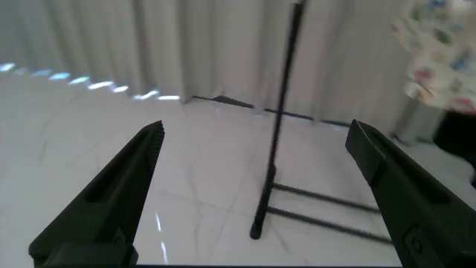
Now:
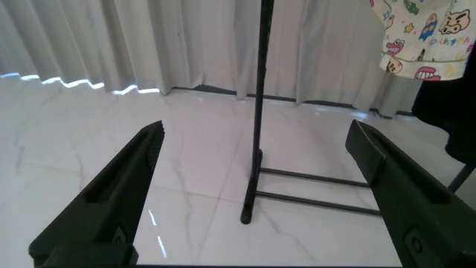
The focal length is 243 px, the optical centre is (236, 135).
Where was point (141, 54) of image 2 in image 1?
[165, 62]
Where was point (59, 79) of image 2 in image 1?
[87, 78]
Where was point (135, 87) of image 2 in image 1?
[156, 93]
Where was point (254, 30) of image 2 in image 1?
[277, 46]
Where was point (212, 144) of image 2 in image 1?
[226, 155]
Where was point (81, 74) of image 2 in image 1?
[107, 75]
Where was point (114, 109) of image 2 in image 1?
[134, 113]
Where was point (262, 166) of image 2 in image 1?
[275, 182]
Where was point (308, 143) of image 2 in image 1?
[323, 163]
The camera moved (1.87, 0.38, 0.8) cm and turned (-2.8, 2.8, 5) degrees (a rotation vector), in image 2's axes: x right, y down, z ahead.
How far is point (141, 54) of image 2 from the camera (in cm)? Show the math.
In image 1: (165, 62)
Lens distortion: small
Corrected for the turn = (165, 62) rotated by (2.8, -2.8, -5) degrees = (144, 55)
Parallax in x = 144 − 141 = 3 px, too small to triangulate
Estimated depth ≈ 155.4 cm
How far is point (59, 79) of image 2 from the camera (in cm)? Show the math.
In image 1: (87, 78)
Lens distortion: small
Corrected for the turn = (87, 78) rotated by (2.8, -2.8, -5) degrees = (63, 78)
Parallax in x = 63 − 59 = 4 px, too small to triangulate
Estimated depth ≈ 172.0 cm
